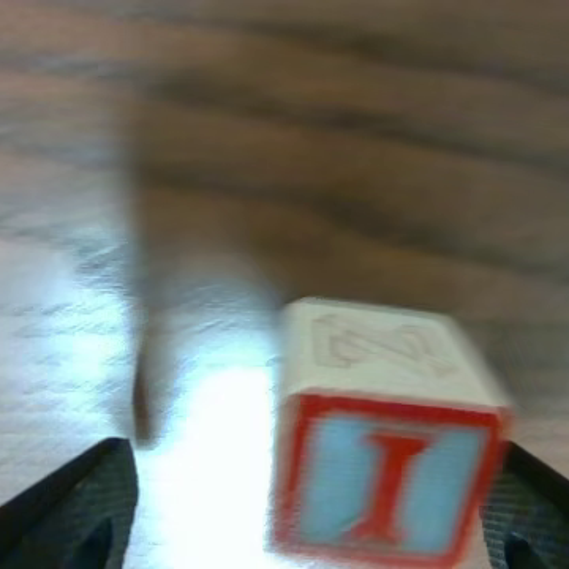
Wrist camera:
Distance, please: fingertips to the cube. 37 mm
